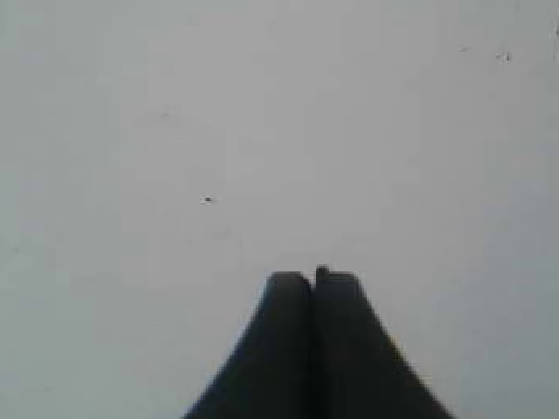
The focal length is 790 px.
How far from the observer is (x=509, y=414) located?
0.772 feet

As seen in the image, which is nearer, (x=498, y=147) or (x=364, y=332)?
(x=364, y=332)

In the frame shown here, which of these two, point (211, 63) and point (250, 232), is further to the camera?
point (211, 63)

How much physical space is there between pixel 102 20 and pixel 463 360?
0.759ft

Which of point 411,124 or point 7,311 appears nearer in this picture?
point 7,311

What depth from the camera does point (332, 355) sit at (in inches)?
3.65

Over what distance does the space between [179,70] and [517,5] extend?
0.156m

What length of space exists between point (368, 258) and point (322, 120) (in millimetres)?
70

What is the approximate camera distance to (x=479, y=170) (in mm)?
293

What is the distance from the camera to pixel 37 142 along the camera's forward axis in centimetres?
32.2

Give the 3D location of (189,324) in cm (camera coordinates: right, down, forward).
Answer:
(-2.9, 3.7, 26.3)

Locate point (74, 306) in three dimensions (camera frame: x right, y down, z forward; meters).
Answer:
(-0.068, 0.032, 0.271)

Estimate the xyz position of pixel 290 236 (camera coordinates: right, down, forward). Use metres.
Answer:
(0.004, 0.009, 0.281)

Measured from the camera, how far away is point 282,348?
3.70 inches

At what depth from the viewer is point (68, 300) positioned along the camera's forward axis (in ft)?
0.895

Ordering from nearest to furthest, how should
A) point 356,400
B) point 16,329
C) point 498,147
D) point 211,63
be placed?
point 356,400 → point 16,329 → point 498,147 → point 211,63

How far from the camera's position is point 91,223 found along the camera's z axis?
293mm

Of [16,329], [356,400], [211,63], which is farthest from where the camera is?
[211,63]

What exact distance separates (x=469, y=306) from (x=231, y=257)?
0.081 m

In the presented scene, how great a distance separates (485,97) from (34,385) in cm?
19.7

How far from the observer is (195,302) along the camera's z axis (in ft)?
0.878

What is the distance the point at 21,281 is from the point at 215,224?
0.068m

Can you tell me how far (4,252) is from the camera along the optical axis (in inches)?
11.36
